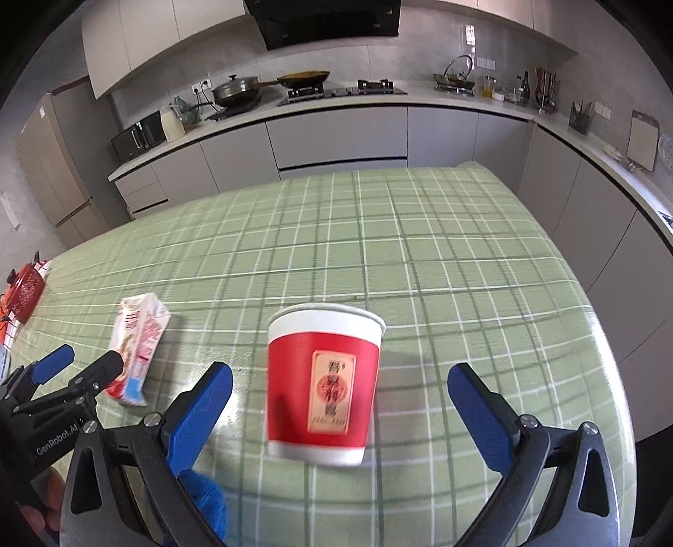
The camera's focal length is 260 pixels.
<question>What's the distance to the surface at [486, 237] from the camera position?</question>
<answer>The camera's distance to the surface at [486, 237] comes out to 0.238 m.</answer>
<question>Depth reading at the surface at [229, 469]?</question>
<answer>Along the camera's viewing axis, the surface at [229, 469] is 0.131 m out.</answer>
<question>Check: the surface at [340, 412] nearer than 0.04 m to camera?</question>
<answer>nope</answer>
<question>Seen from the camera, which is farther off, the surface at [224, 187] or the surface at [419, 404]?</question>
<answer>Between the surface at [419, 404] and the surface at [224, 187], the one that lies farther from the camera is the surface at [224, 187].</answer>
<question>depth of the surface at [419, 266]</question>
<answer>Looking through the camera, the surface at [419, 266] is about 0.223 m away.</answer>
